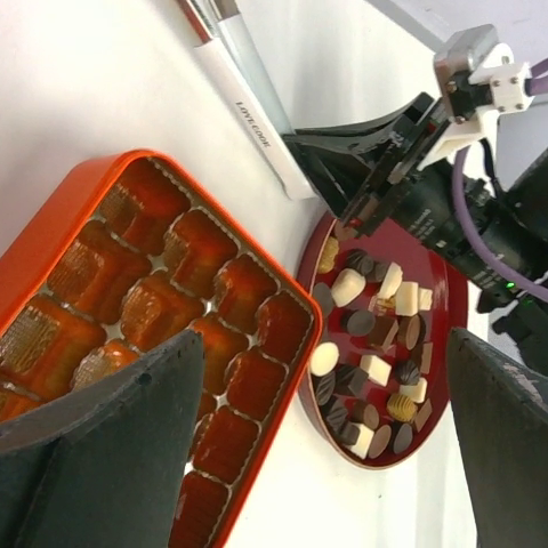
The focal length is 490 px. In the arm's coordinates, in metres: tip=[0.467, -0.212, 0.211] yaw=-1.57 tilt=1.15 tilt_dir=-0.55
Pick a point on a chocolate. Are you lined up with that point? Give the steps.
Chocolate: pixel (356, 322)
Going straight down, the gripper lands at: (83, 314)
Offset right in the image ≈ 0.254 m
Offset up in the image ≈ -0.022 m
Image right, in the arm's axes = (cos(yaw), sin(yaw)) = (cos(-1.57), sin(-1.57)) = (0.001, -1.000)
Image up, in the arm's axes = (-sin(yaw), cos(yaw)) = (1.000, 0.001)
Move = offset right × image right + offset up × image up = 0.254 × (0.001, -1.000) + (-0.022) × (1.000, 0.001) = (-0.022, -0.254) m
Target = tip + move = (0.467, -0.212) + (-0.022, -0.254) = (0.445, -0.466) m
Distance to move = √((-0.022)² + (-0.254)²) = 0.255 m
Lined up (within 0.02 m)? 0.255 ≥ 0.02, so no
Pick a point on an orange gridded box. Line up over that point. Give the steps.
Orange gridded box: pixel (131, 265)
Going straight down, the gripper lands at: (83, 314)
Offset right in the image ≈ 0.023 m
Offset up in the image ≈ 0.026 m
Image right, in the arm's axes = (cos(yaw), sin(yaw)) = (cos(-1.57), sin(-1.57)) = (0.001, -1.000)
Image up, in the arm's axes = (-sin(yaw), cos(yaw)) = (1.000, 0.001)
Move = offset right × image right + offset up × image up = 0.023 × (0.001, -1.000) + 0.026 × (1.000, 0.001) = (0.026, -0.023) m
Target = tip + move = (0.467, -0.212) + (0.026, -0.023) = (0.493, -0.235) m
Distance to move = √(0.026² + (-0.023)²) = 0.035 m
Lined up before the move (within 0.02 m)? 0.035 ≥ 0.02, so no
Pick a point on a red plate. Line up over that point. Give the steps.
Red plate: pixel (391, 244)
Going straight down, the gripper lands at: (83, 314)
Offset right in the image ≈ 0.332 m
Offset up in the image ≈ 0.055 m
Image right, in the arm's axes = (cos(yaw), sin(yaw)) = (cos(-1.57), sin(-1.57)) = (0.001, -1.000)
Image up, in the arm's axes = (-sin(yaw), cos(yaw)) = (1.000, 0.001)
Move = offset right × image right + offset up × image up = 0.332 × (0.001, -1.000) + 0.055 × (1.000, 0.001) = (0.055, -0.332) m
Target = tip + move = (0.467, -0.212) + (0.055, -0.332) = (0.522, -0.544) m
Distance to move = √(0.055² + (-0.332)²) = 0.337 m
Lined up before the move (within 0.02 m)? 0.337 ≥ 0.02, so no
